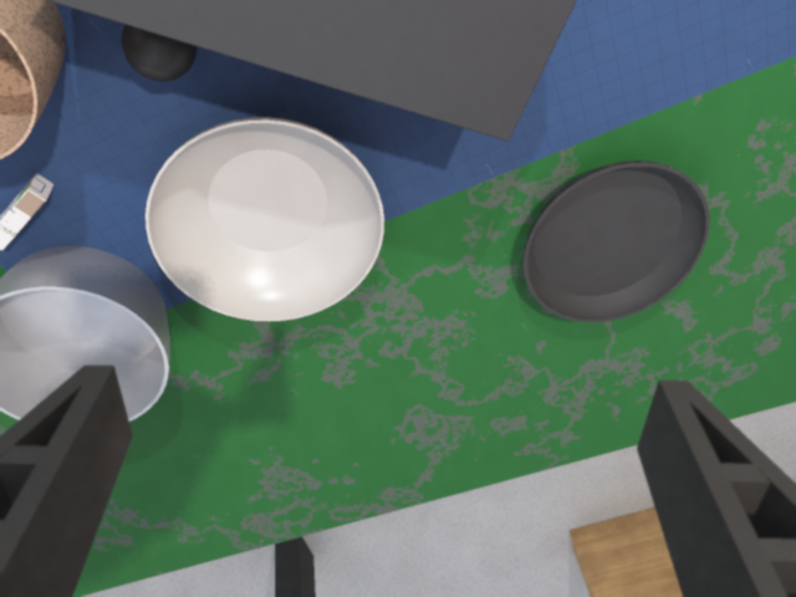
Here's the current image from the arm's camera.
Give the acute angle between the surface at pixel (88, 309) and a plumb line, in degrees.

90°

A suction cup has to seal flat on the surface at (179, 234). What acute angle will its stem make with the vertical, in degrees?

41°

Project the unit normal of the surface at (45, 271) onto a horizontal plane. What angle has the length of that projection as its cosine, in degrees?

6°

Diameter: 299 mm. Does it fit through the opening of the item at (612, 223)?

no

